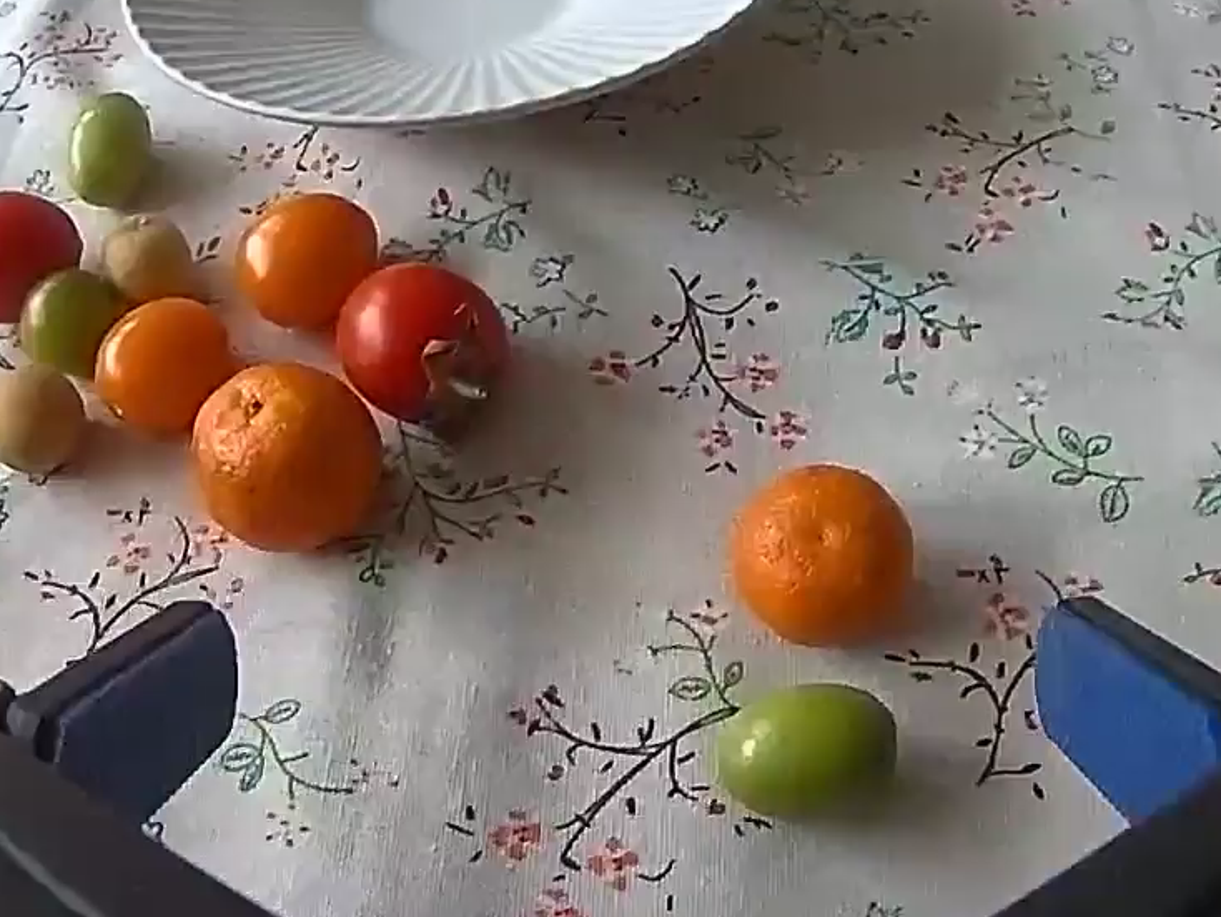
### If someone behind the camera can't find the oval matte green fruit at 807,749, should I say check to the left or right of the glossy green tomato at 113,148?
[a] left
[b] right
b

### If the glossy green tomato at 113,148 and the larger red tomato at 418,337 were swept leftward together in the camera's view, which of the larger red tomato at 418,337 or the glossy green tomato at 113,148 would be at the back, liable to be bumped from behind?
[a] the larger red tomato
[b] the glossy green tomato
a

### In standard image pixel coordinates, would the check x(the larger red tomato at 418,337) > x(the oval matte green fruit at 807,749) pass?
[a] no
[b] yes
a

